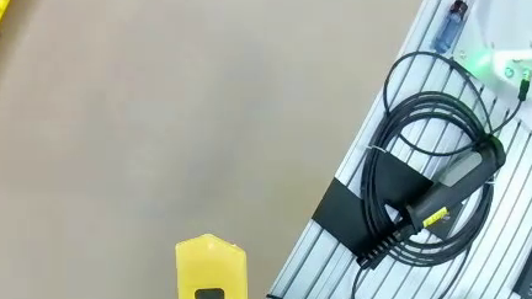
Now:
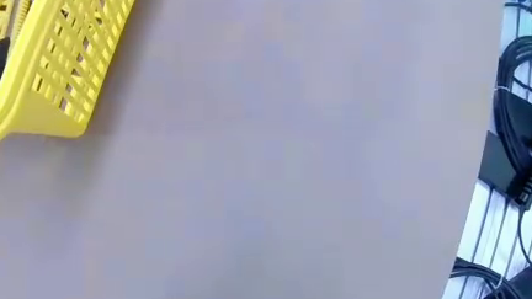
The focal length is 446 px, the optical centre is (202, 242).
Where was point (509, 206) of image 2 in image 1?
[354, 261]
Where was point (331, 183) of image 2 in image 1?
[135, 253]
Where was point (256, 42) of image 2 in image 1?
[88, 111]
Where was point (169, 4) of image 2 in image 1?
[17, 60]
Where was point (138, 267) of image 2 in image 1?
out of view
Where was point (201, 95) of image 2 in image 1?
[32, 158]
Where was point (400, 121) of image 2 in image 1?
[213, 205]
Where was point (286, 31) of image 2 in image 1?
[118, 102]
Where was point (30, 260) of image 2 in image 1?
out of view
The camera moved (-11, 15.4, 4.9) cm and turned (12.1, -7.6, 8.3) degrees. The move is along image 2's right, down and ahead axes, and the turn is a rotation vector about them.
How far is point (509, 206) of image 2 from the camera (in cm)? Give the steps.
Same point in image 1: (354, 261)
Lens distortion: too large to triangulate
Estimated depth ≈ 48.6 cm
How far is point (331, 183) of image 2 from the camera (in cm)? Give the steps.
Same point in image 1: (135, 253)
Lens distortion: small
Without the rotation = (135, 253) rotated by (-12.1, 7.6, -8.3) degrees = (203, 354)
Shift in y = 354 - 183 = 171 px
Pixels from centre = 354 - 242 = 112 px
Depth = (focal length · move down - pixels from centre · move ahead) / shift = (446 · 15.4 - 112 · 4.9) / 171 = (6868.4 - 548.8) / 171 = 6319.6 / 171 = 37.0 cm
